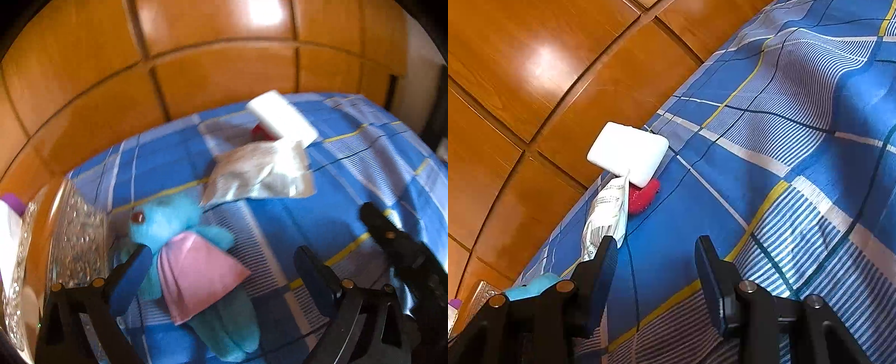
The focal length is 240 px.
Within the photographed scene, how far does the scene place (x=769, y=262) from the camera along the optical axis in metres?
0.101

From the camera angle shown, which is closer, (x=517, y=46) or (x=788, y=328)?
(x=788, y=328)

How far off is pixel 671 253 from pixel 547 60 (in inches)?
17.57

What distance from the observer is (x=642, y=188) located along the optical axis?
0.241 metres

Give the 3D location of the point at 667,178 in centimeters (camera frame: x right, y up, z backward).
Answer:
(-0.5, 0.4, -24.7)

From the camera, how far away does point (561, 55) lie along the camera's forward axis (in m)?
0.386

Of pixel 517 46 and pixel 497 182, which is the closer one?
pixel 517 46

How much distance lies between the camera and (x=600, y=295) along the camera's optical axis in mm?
82

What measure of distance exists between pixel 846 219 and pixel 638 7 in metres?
0.510

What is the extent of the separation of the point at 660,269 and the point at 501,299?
0.378 ft

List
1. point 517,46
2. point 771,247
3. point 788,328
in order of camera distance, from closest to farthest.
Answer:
1. point 788,328
2. point 771,247
3. point 517,46

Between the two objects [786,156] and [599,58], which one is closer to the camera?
[786,156]

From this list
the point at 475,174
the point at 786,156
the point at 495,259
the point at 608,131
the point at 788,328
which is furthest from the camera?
the point at 495,259

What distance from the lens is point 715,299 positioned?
0.252 feet

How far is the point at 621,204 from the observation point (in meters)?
0.206

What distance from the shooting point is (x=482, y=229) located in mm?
461

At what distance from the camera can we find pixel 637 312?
14.4cm

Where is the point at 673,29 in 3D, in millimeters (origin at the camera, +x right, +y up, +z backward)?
(7, 326, -425)

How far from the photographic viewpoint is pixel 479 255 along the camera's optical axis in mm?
481

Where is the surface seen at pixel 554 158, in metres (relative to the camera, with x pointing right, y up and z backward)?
(-0.252, 0.050, -0.459)

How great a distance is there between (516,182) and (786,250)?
540mm

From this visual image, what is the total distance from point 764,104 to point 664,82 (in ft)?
1.050

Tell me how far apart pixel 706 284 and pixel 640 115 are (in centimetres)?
43.5
